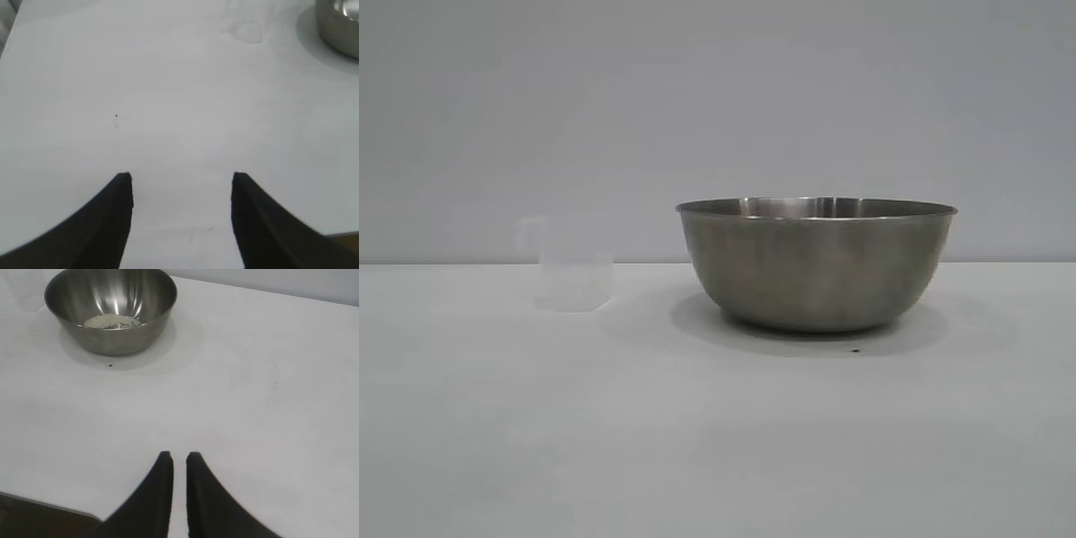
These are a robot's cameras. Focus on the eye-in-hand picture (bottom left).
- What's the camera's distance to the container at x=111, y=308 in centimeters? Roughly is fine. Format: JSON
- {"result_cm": 57}
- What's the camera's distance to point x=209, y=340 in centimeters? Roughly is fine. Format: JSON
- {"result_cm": 54}
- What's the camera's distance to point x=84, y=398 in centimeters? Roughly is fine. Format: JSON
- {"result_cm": 43}
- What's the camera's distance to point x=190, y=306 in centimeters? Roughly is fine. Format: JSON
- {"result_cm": 61}
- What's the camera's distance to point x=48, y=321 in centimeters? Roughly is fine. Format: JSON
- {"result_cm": 54}
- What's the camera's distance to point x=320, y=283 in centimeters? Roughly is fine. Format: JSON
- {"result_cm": 66}
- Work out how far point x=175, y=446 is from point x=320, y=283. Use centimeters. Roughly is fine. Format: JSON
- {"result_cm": 54}
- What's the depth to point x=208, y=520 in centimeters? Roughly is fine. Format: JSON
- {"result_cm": 7}
